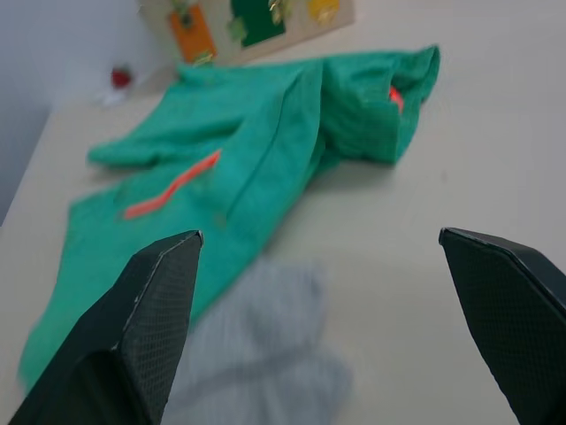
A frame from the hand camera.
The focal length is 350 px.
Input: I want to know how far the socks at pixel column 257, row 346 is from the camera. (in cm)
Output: Its depth is about 17 cm.
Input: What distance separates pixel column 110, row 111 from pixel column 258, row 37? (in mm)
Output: I get 258 mm.
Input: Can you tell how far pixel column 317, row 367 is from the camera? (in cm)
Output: I'd estimate 17 cm.
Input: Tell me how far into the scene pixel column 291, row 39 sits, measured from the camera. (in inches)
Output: Maybe 20 in.
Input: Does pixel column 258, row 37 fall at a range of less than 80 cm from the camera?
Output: yes
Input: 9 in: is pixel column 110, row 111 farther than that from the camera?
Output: yes
